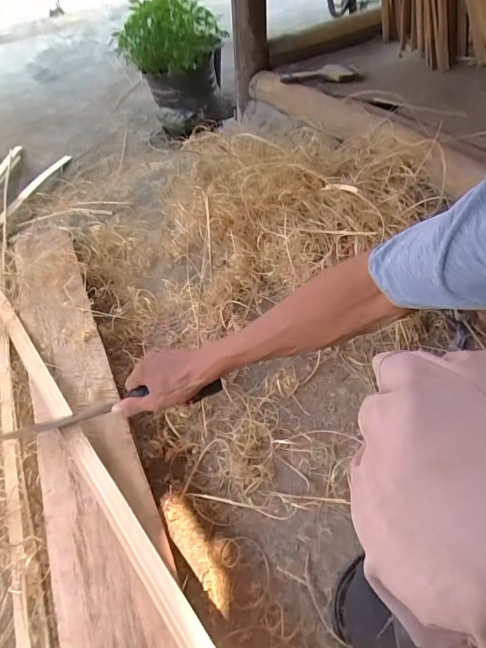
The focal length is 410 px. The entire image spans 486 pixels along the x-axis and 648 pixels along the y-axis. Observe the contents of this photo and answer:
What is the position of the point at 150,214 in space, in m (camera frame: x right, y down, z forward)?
(-0.234, -0.279, 1.025)

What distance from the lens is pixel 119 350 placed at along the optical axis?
0.754m

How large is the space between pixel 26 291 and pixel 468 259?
753 millimetres

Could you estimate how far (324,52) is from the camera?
1101mm

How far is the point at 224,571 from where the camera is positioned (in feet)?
1.736

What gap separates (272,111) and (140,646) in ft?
3.798

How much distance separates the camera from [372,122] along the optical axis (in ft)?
2.810

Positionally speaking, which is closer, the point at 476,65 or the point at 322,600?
the point at 322,600

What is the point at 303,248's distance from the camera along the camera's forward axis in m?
0.804

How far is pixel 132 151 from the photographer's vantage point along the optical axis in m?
1.374

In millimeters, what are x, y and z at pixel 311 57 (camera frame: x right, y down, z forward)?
(189, -735, 1109)

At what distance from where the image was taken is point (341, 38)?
4.074 feet

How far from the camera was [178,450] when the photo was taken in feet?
2.034

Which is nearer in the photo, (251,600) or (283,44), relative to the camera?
(251,600)

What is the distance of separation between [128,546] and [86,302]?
43.3 centimetres

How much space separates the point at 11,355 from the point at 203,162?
59.0 centimetres

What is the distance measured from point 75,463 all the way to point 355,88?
102.0cm

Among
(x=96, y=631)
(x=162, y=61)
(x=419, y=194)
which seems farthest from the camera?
(x=162, y=61)

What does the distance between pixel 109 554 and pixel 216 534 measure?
0.492ft

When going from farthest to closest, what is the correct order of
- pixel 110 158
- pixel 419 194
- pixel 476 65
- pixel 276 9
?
pixel 276 9, pixel 110 158, pixel 476 65, pixel 419 194

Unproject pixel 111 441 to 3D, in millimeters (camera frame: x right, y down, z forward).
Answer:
(-179, 159, 558)

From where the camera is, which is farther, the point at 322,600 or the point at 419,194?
the point at 419,194

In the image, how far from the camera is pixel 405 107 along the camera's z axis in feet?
2.961
